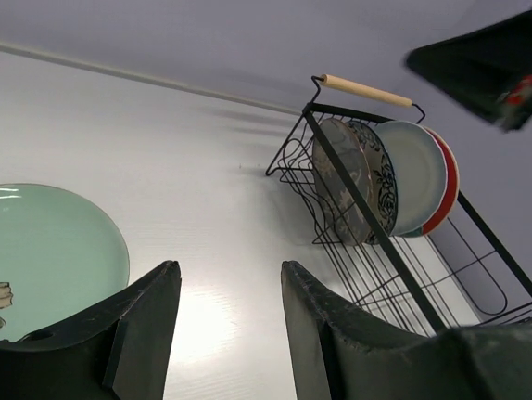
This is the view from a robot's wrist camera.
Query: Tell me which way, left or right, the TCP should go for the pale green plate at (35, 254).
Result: Left, I think.
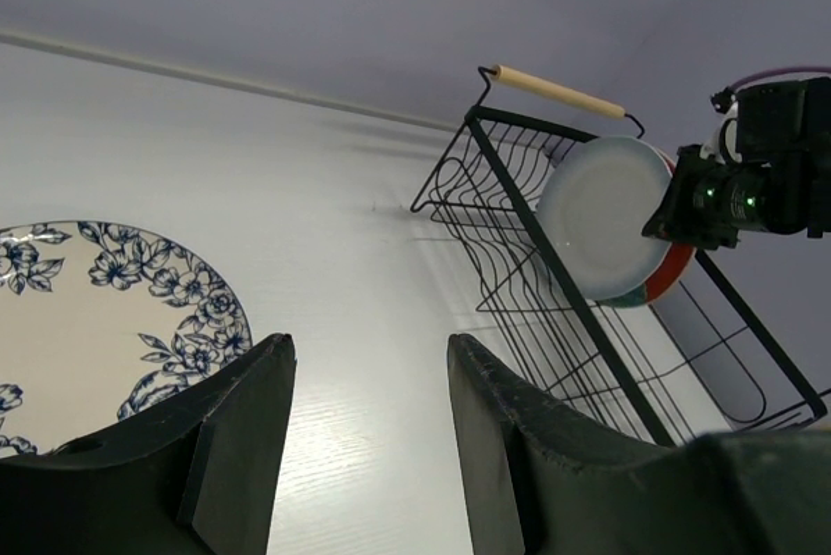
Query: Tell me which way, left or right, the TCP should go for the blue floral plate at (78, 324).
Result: Left, I think.
